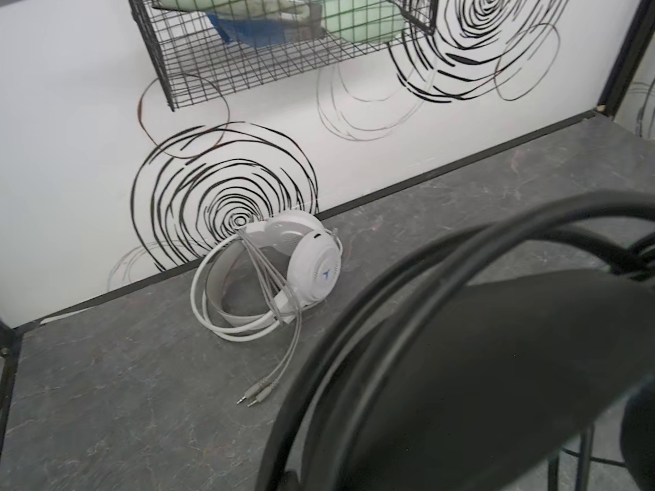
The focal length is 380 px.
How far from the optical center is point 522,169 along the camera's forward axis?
694 mm

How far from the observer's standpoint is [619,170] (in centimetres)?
66.4

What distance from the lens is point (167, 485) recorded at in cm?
41.8

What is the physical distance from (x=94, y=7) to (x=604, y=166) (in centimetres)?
78.0

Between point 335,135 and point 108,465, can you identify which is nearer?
point 108,465

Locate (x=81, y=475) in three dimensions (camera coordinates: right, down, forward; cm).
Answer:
(-30.1, 26.3, 43.5)

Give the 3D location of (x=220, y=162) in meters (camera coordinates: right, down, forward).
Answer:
(-0.170, -0.120, 0.603)

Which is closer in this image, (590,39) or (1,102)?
(1,102)

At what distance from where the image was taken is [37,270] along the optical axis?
0.593 m

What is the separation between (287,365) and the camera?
494 millimetres

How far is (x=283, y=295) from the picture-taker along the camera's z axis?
0.497 metres

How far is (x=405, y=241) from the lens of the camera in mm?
619

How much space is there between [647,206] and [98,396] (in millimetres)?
602

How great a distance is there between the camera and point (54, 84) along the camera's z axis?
45.9cm

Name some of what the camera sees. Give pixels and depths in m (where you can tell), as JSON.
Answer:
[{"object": "white headphones", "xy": [303, 271], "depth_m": 0.498}, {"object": "black cable", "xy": [360, 301]}]

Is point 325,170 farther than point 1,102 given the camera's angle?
Yes

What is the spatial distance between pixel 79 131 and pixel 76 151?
0.090ft

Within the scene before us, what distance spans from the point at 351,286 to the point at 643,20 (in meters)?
0.666
